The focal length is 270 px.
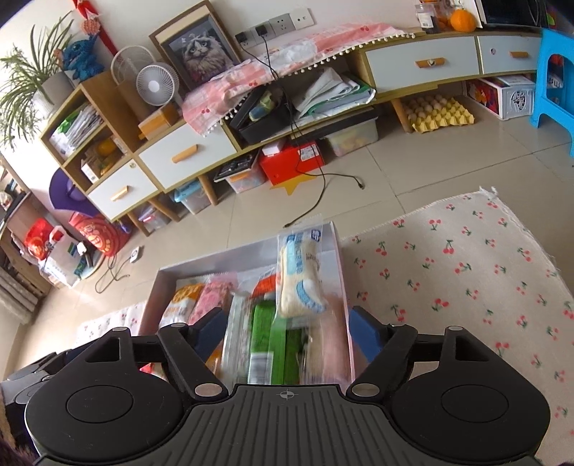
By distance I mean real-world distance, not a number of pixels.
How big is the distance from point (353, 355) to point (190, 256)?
92.7 centimetres

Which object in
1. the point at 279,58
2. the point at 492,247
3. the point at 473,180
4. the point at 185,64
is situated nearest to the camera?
the point at 492,247

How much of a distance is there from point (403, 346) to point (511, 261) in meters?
0.223

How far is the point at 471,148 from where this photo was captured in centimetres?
74.8

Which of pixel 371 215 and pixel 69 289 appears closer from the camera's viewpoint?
pixel 371 215

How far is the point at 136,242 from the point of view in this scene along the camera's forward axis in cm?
127.6

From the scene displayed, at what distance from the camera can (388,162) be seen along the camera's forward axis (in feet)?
2.862

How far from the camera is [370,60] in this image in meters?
0.691

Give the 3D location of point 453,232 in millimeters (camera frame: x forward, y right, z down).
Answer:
(253, 181, -16)

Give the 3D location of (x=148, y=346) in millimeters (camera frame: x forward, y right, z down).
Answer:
(79, -48, 34)

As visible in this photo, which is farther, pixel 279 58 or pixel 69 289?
pixel 69 289

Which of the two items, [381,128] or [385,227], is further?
[381,128]

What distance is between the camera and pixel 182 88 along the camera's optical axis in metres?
0.917

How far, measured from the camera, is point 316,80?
0.856 meters

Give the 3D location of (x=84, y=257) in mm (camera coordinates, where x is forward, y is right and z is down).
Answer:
(1410, -1357, 68)

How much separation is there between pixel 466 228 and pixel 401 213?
0.491 meters

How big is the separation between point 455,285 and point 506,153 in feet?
2.761

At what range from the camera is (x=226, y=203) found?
3.679ft

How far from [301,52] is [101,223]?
1.288m

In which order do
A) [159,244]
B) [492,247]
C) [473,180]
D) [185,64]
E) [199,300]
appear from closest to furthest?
[492,247], [199,300], [473,180], [185,64], [159,244]

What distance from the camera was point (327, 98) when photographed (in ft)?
2.636

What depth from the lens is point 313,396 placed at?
55mm

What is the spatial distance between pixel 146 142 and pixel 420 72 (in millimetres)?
1074
